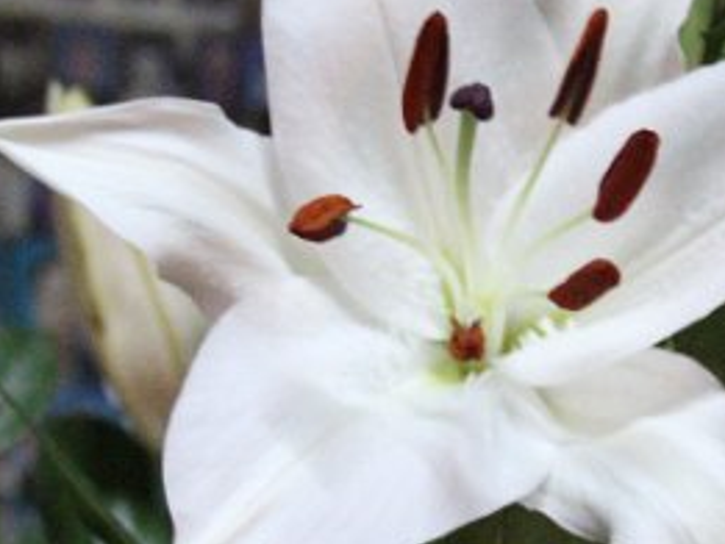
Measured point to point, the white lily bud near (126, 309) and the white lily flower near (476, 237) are 10.6 centimetres apart.
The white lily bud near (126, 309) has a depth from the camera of 79.2 centimetres.
